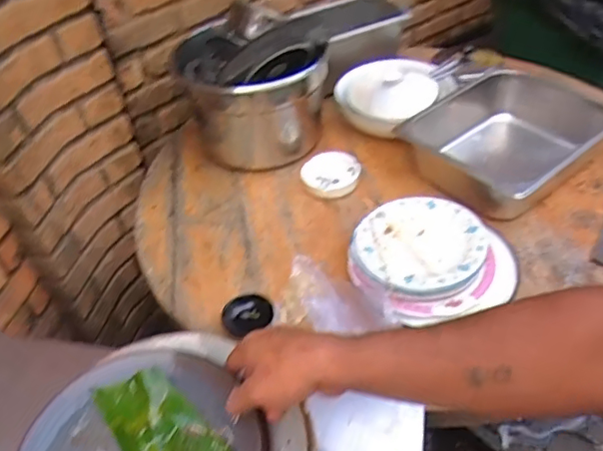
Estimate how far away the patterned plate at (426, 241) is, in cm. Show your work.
Endpoints: (349, 246), (487, 246)
True size ≈ 20.3 cm
Size in pixels = 487 - 349 = 138 px
Focal length ≈ 580 px
Distance from the camera = focal length · true size / size in pixels = 580 · 20.3 / 138 = 85.3 cm
